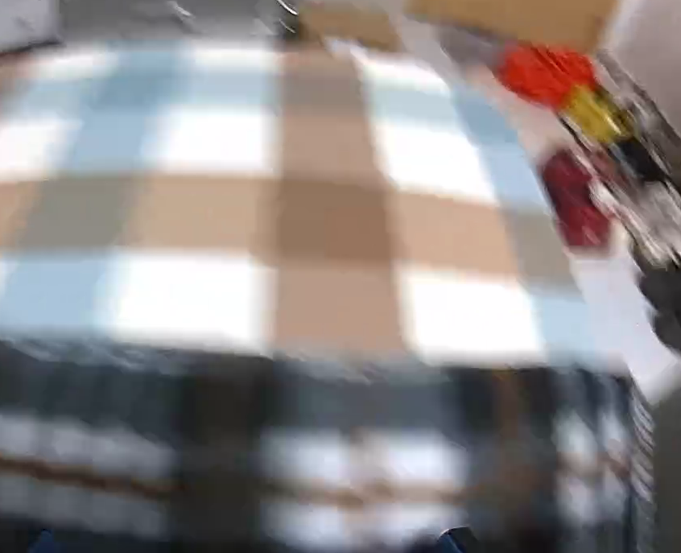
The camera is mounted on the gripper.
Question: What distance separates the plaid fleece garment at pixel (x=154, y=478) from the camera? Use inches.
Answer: 4.8

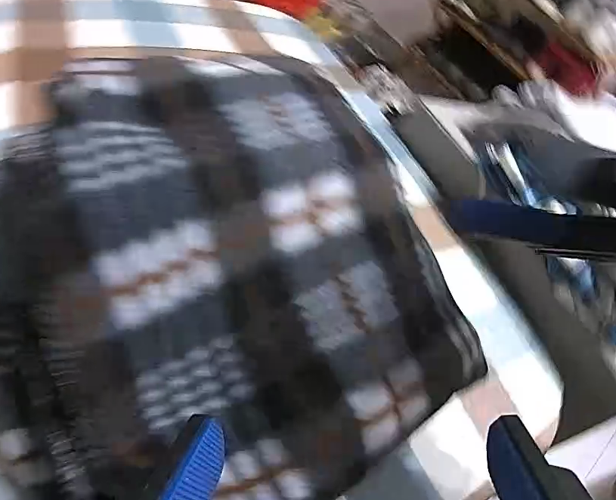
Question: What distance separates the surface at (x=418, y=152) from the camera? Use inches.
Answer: 19.6

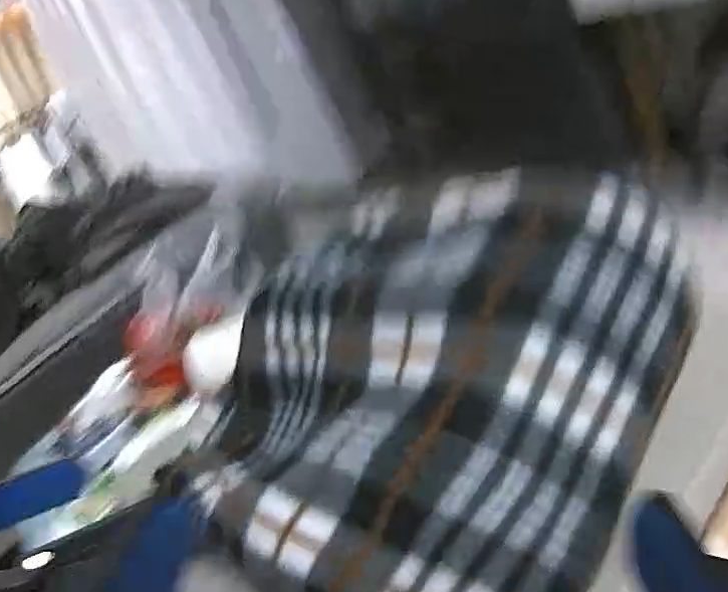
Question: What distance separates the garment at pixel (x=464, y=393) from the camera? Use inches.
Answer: 8.6

